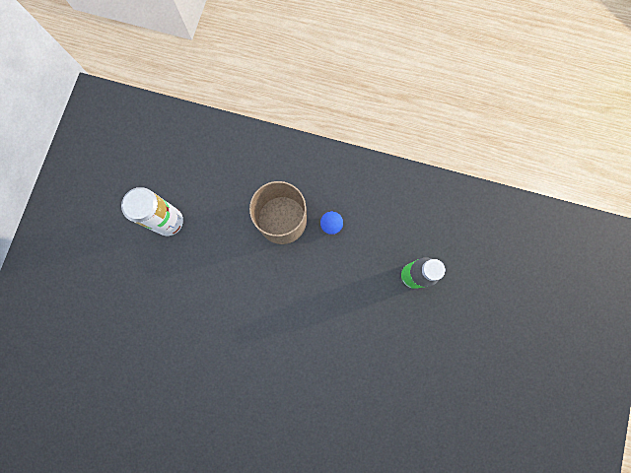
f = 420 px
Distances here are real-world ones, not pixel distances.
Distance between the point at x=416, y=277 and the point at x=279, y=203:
0.274 m
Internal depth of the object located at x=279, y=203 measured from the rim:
0.088 m
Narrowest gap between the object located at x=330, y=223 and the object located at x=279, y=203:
0.025 m
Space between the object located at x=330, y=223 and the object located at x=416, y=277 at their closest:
0.127 m
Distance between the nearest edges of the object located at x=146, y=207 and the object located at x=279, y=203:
0.132 m
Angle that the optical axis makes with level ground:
81 deg
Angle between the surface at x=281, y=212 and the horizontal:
0 deg
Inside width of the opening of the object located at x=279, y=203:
0.084 m
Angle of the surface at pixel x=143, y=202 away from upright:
90 deg
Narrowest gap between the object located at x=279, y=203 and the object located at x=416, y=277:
0.184 m
